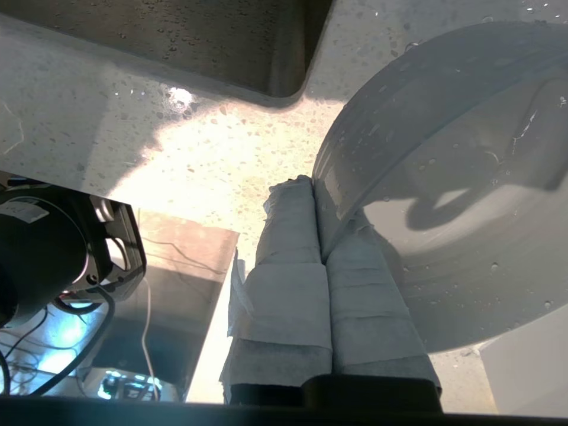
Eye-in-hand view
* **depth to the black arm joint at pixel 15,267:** 26.7 cm
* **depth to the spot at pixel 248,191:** 25.2 cm
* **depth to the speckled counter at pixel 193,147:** 23.3 cm
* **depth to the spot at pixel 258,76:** 22.4 cm
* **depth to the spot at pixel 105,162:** 24.6 cm
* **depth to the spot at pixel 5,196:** 31.9 cm
